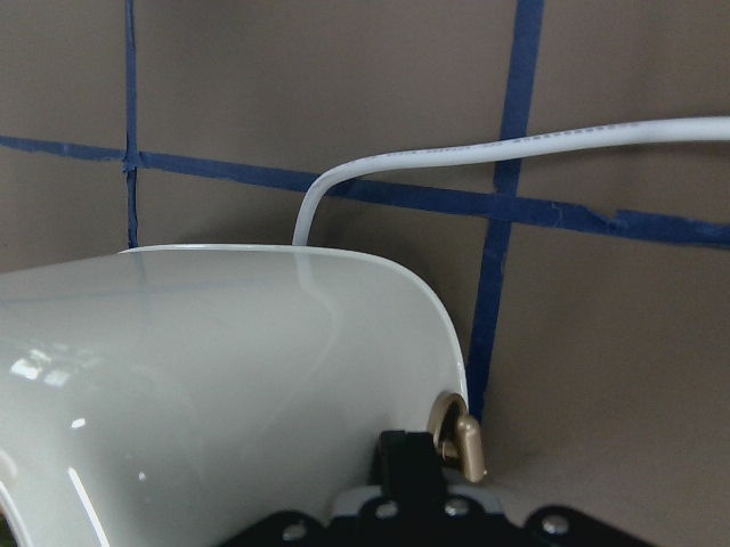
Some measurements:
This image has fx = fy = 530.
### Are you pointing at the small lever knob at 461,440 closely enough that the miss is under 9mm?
No.

